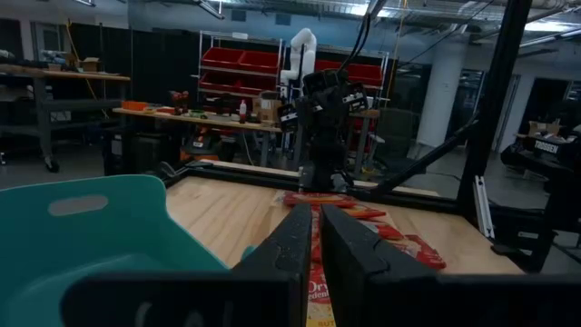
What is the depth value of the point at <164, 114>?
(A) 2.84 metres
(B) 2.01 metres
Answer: (A) 2.84 metres
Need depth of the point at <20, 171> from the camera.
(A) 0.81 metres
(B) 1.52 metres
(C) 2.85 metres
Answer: (C) 2.85 metres
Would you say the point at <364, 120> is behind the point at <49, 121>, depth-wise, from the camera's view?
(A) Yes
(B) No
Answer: (B) No
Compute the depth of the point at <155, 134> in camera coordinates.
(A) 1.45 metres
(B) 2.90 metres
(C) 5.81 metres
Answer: (B) 2.90 metres
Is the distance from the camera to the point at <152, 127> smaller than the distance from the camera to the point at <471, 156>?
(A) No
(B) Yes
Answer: (A) No
